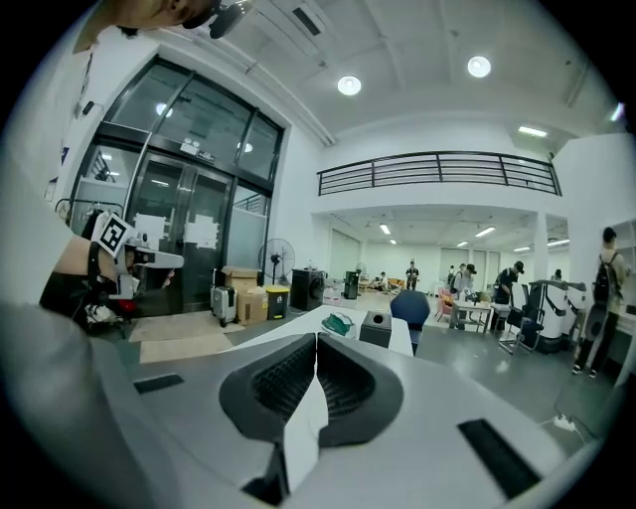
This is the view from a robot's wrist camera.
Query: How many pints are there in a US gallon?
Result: Eight pints
Query: what is distance of the box at 374,327 to the camera
Round it. Don't use digits.
Result: two feet
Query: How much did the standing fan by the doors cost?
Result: I can't tell what the fan cost from a photo.
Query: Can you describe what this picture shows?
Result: A fisheye view from a gripper shows a bright, high-ceilinged indoor space with a white table, tall glass doors, cardboard boxes, a railed balcony and several people in the background.
